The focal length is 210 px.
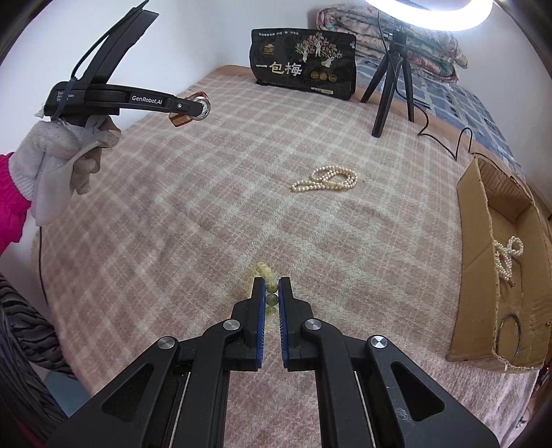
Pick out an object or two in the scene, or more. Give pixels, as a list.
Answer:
- dark ring [509, 334]
- pale yellow bead bracelet [263, 271]
- pearl necklace [326, 181]
- cardboard box [479, 220]

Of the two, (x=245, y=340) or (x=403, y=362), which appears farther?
(x=245, y=340)

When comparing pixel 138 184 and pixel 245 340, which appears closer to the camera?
pixel 245 340

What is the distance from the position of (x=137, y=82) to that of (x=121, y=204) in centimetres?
33.6

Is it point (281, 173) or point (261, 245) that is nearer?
point (261, 245)

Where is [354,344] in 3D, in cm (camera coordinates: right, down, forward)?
(3.0, 4.2, 6.5)

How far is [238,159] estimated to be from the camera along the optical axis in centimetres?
27.2

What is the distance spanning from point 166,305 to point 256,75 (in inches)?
19.86

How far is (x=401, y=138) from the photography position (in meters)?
0.287

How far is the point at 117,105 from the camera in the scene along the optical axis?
0.369 ft

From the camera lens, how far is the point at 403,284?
0.167 meters

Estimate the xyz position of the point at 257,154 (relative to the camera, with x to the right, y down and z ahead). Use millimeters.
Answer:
(-19, -101, 275)

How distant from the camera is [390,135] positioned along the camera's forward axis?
29.0 cm

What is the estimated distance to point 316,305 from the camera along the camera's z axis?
0.168 m

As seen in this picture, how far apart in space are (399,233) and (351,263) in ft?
0.223

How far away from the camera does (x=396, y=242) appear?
0.190 meters

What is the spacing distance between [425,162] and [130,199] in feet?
1.461

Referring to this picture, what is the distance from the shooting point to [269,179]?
0.814ft
